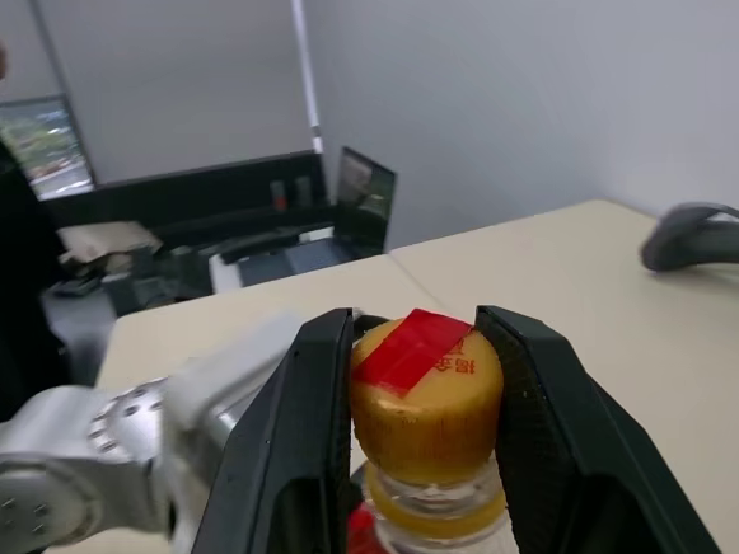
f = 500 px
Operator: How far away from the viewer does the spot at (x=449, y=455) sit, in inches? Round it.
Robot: Close to 3 inches.
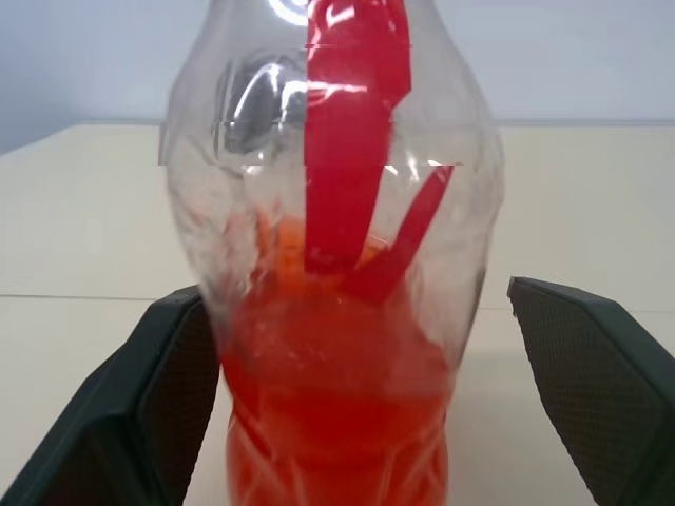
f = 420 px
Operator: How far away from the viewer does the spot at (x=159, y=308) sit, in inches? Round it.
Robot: Close to 3 inches.
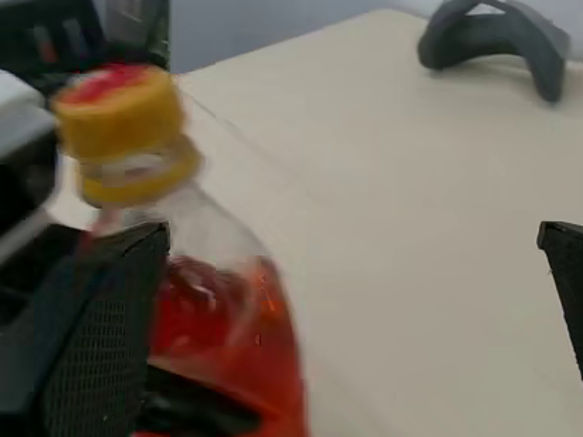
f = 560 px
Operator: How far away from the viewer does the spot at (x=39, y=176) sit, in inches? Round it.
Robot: Close to 7 inches.
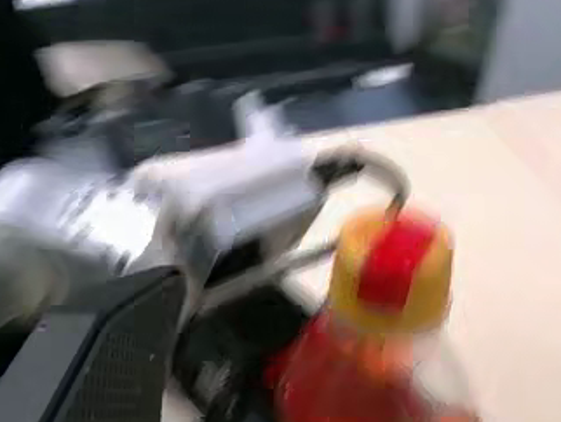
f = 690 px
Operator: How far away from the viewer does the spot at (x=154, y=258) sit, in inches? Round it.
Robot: Close to 10 inches.
